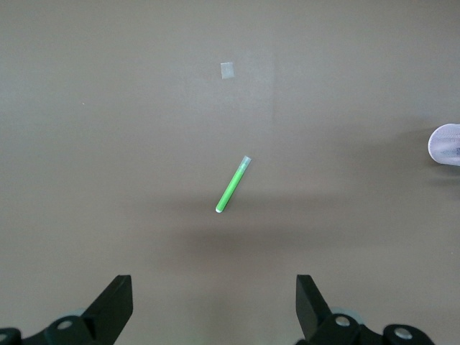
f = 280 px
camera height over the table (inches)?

Approximately 22.7 inches.

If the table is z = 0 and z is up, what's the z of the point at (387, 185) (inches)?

Approximately 0.0 inches.

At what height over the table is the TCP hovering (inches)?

Approximately 16.7 inches.

